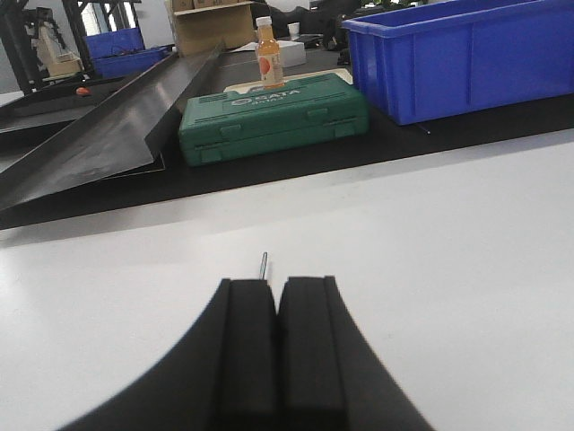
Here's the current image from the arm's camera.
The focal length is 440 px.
Prompt: Quick one: depth of pixel (362,145) (centimeters)?
Response: Around 80.2 centimetres.

Prompt: Quick one: depth of pixel (125,366) (centimeters)?
Response: Around 42.6 centimetres.

Prompt: Quick one: depth of pixel (210,353) (centimeters)?
Response: Around 8.3 centimetres.

Prompt: Quick one: depth of pixel (209,406) (centimeters)?
Response: Around 6.8 centimetres.

Prompt: Quick one: depth of pixel (232,118) (centimeters)?
Response: Around 78.4 centimetres.

Prompt: Quick one: depth of pixel (267,79) (centimeters)?
Response: Around 123.6 centimetres.

